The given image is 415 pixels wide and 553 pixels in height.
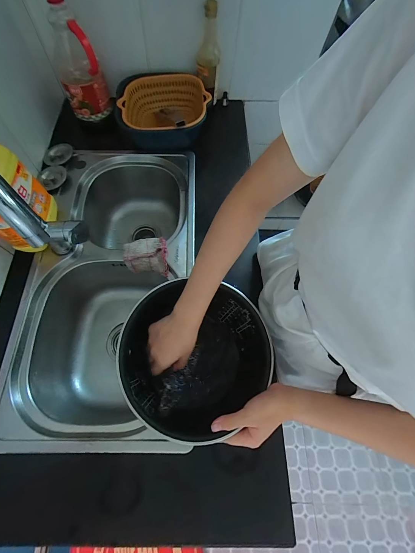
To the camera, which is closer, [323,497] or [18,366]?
[18,366]

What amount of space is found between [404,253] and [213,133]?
77.3 cm

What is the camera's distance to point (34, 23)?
543 mm

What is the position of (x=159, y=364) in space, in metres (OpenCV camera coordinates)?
(-0.077, 0.139, 0.404)

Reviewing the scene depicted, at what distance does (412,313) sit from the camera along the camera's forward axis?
0.205 m

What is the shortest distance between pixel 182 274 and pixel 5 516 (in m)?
0.503

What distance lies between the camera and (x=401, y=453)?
311 mm

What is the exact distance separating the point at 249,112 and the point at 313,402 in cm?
87.9

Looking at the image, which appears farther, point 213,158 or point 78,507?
point 213,158

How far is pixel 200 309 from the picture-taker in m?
0.398

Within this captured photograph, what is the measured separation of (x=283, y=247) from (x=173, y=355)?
0.919 ft

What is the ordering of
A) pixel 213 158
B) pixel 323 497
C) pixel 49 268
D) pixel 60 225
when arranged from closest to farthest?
pixel 60 225, pixel 49 268, pixel 213 158, pixel 323 497

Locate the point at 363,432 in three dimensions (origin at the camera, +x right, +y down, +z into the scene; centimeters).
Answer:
(18.7, 18.7, 32.3)

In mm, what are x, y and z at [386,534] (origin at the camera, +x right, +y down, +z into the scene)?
(683, 988, 1049)

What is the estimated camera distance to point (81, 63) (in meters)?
0.548

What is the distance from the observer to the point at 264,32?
737 millimetres

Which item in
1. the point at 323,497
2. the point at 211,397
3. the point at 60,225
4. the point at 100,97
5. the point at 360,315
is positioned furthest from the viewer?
the point at 323,497

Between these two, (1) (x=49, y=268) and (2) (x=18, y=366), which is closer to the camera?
(2) (x=18, y=366)

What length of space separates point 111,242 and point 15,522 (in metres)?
0.627

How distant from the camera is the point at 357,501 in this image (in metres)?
1.080

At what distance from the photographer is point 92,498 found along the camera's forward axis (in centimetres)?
43.1

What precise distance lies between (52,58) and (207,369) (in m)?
0.841

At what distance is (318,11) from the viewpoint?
31.45 inches
